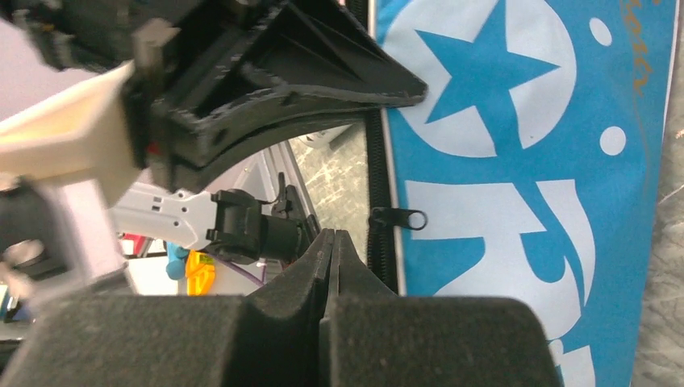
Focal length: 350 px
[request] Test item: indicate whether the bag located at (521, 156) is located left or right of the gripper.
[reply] Right
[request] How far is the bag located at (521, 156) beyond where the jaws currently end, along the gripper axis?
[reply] 4.6 cm
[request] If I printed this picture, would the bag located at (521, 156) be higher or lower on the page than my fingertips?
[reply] Higher
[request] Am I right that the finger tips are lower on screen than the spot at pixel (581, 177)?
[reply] Yes
